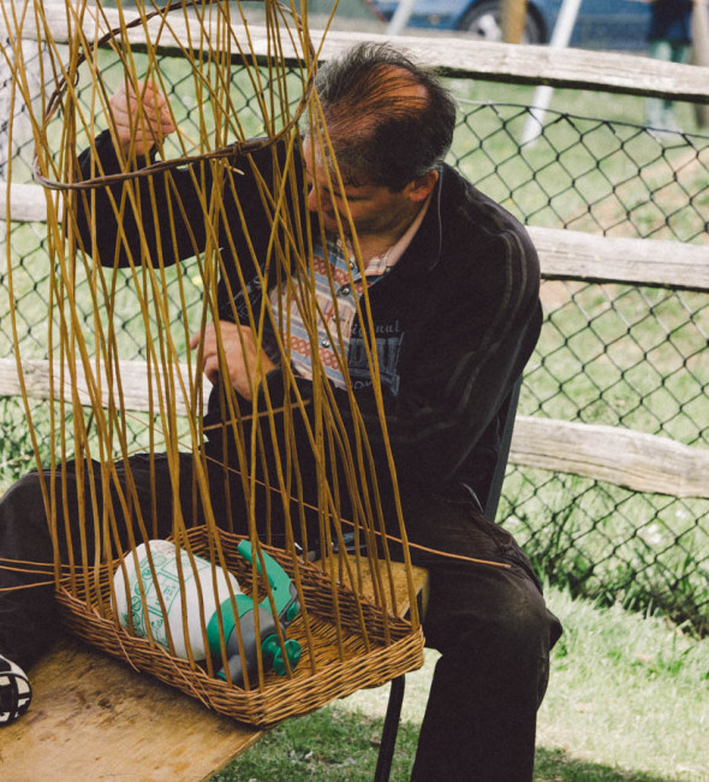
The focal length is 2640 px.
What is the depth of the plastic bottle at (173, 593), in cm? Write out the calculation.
Opposite edges: (116, 569), (210, 619)
Real size ≈ 13.9 cm
Apparent size = √((210 - 116)² + (619 - 569)²) = 106 px
Distance = focal length · real size / apparent size = 2640 · 13.9 / 106 = 346.2 cm
